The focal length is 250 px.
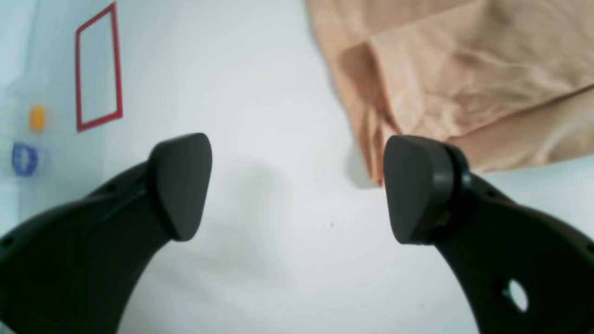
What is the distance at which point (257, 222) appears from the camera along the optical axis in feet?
0.747

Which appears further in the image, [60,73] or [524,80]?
[60,73]

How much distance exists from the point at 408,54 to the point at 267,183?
154 mm

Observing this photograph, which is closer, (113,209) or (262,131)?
(113,209)

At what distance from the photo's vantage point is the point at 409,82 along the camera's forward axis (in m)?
0.188

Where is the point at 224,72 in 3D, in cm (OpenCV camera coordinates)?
(-7.9, -10.1, 25.9)

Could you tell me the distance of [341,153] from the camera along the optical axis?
203mm

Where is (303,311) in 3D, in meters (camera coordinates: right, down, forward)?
(0.001, 0.115, 0.203)

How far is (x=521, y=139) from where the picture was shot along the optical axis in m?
0.161

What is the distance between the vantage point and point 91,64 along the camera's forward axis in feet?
1.159

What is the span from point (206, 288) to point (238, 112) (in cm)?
17.5

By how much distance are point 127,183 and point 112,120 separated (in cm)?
32.9

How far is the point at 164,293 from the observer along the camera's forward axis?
0.267 m

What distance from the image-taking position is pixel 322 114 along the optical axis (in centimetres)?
21.2

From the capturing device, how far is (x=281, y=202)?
0.722ft

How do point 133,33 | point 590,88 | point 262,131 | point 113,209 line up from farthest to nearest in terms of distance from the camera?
point 133,33 > point 262,131 > point 590,88 > point 113,209

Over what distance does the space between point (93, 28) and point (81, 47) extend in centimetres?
3.4

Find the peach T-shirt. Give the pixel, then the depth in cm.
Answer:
(464,78), 17.5 cm
